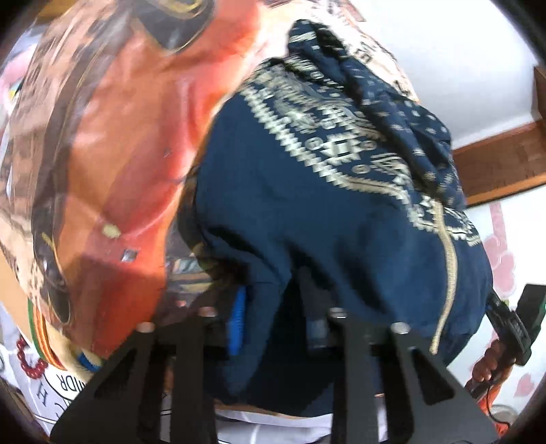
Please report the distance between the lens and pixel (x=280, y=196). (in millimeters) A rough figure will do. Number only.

132

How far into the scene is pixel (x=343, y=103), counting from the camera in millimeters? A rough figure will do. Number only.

193

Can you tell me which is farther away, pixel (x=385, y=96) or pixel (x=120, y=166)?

pixel (x=385, y=96)

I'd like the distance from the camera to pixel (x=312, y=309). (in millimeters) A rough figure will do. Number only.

83

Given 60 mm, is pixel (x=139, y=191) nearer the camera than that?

Nope

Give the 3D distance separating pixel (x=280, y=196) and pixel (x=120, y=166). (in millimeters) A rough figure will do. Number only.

109

